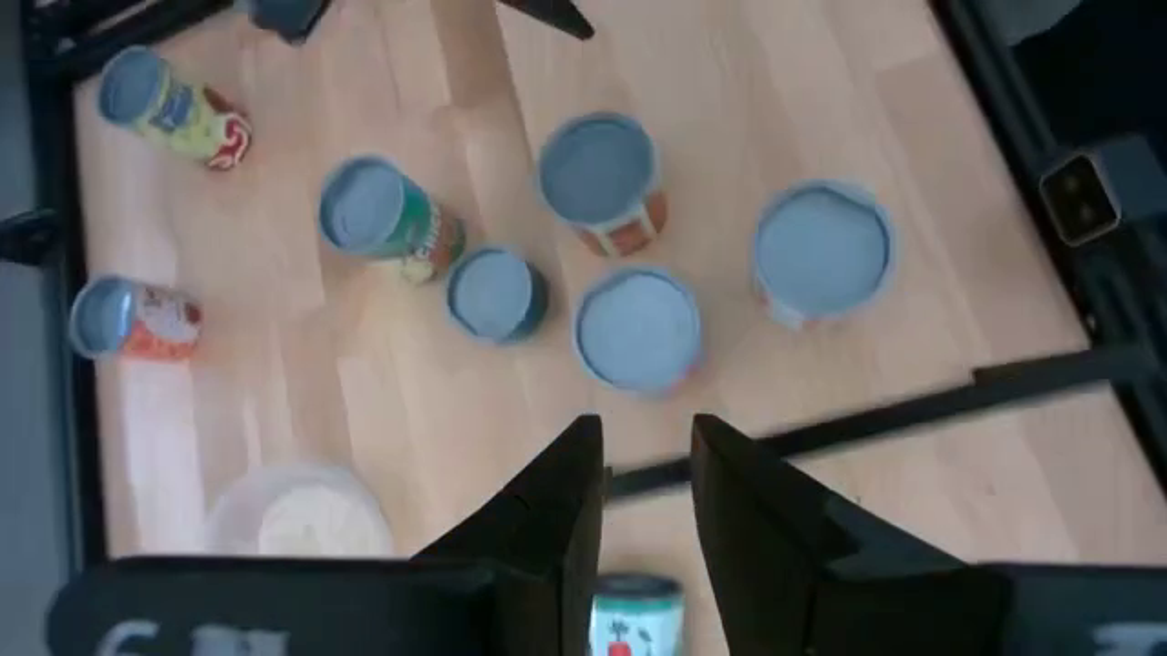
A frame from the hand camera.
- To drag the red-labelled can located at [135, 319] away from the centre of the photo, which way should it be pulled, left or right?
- Left.
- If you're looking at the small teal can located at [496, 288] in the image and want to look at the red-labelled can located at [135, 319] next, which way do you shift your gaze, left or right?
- Left.
